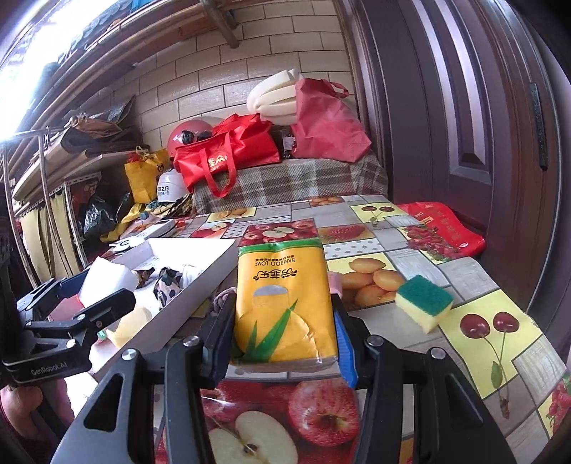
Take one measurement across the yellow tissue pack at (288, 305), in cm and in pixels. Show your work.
Actual size ≈ 4.6 cm
Edge pixels: (236, 311), (331, 301)
Size in the image = sqrt((331 - 236)^2 + (311 - 301)^2) = 96 px
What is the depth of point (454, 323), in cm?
16.8
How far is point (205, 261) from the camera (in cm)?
38.5
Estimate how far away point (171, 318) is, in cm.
21.6
